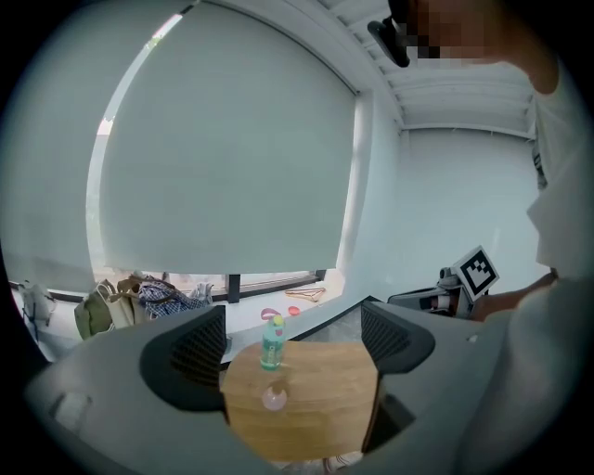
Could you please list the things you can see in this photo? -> I can see a green bottle, a wooden surface, window blinds, some bags, a black-and-white square marker, two dark gripper jaws and part of a person.
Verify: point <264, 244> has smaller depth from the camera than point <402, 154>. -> Yes.
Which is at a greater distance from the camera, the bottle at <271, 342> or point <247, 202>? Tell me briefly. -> Between the bottle at <271, 342> and point <247, 202>, the one lying at greater depth is point <247, 202>.
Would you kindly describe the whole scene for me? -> This is a wide-angle view of a bright room with large pale blinds over the windows and bags resting near the sill. Two dark gripper jaws reach in over a wooden surface where a green bottle stands. Part of a person is visible on the right, near a black-and-white square marker.
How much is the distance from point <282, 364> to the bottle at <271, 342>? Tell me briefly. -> A straight line from point <282, 364> to the bottle at <271, 342> would be 0.194 meters long.
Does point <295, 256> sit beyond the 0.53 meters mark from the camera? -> Yes.
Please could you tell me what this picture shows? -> It shows a fisheye view from a gripper facing a green bottle on a wooden surface, in a room with large window blinds.
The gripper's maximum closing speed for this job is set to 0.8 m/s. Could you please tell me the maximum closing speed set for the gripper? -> It is 0.8 m/s.
